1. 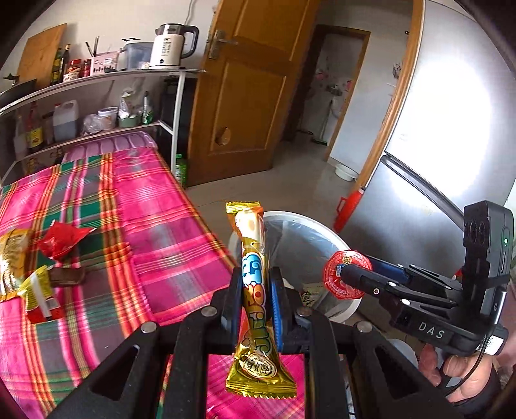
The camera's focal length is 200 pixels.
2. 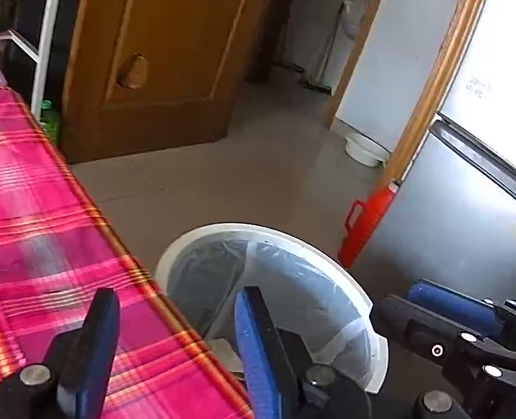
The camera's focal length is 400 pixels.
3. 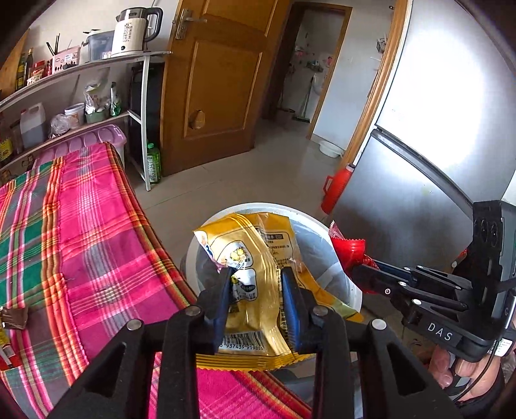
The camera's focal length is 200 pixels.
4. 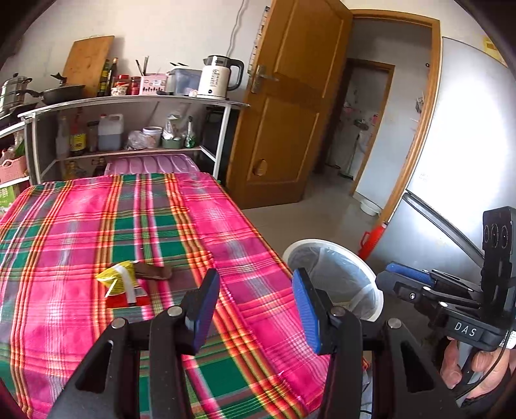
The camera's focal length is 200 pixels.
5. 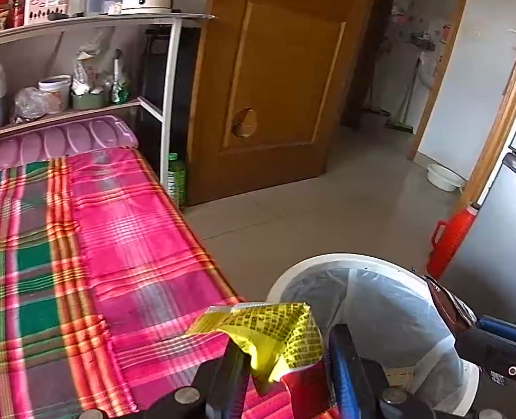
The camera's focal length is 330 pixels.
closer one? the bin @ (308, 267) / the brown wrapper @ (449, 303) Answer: The nearer one is the brown wrapper.
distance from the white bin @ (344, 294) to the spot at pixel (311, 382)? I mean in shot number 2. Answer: Somewhere around 37.9 centimeters.
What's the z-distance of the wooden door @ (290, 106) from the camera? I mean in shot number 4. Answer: Estimated at 113.5 centimeters.
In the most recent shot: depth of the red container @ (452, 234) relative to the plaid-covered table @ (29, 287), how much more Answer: That's about 80.6 centimeters.
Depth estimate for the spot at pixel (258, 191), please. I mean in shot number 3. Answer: 119.8 centimeters or so.
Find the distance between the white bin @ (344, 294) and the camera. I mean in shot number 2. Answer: About 44.3 centimeters.
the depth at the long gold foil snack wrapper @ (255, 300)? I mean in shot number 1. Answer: It's 9.9 centimeters away.
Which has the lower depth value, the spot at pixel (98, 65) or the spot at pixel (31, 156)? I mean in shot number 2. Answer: That's the spot at pixel (31, 156).
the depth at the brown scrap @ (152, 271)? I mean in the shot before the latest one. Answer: I'd say 22.1 centimeters.
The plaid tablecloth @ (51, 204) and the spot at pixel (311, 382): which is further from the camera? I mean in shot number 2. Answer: The plaid tablecloth @ (51, 204) sits farther back.
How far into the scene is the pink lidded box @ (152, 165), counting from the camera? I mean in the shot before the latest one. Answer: 97.8 centimeters or so.
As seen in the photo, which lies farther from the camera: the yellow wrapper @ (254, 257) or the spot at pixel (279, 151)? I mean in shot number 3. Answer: That's the spot at pixel (279, 151).
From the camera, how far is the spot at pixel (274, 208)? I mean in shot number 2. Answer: I'd estimate 150.4 centimeters.
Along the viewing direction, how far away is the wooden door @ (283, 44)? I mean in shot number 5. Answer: Roughly 112.6 centimeters.
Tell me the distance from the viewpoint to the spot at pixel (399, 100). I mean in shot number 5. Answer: Estimated at 326.8 centimeters.
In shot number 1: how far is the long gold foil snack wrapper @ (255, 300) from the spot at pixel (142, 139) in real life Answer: roughly 115.0 centimeters
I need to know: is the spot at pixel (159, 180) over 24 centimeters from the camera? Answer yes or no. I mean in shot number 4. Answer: yes
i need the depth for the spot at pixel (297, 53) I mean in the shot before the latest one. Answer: Around 89.4 centimeters.
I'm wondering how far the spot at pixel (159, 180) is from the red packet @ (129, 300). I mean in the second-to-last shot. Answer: Looks like 33.6 centimeters.
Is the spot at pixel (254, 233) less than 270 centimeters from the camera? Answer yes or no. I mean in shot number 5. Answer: yes
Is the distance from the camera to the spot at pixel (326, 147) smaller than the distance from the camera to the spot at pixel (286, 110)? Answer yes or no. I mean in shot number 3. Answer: yes
